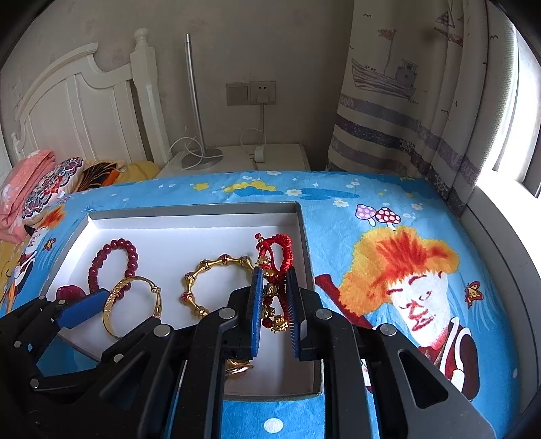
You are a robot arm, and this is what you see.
Between the point at 414,271 and the point at 152,69, the more distant from the lens is the point at 152,69.
From the viewpoint, the point at 354,235 is farther than the point at 176,358 by approximately 6.0 inches.
The point at 417,149 sits 13.5 inches from the camera.
From the lens, the point at 340,372 is about 1.9 inches away.
The picture puts the point at 138,137 at a depth of 27.0 inches.
The point at 152,69 and the point at 414,271 sit about 35.4 inches from each other.
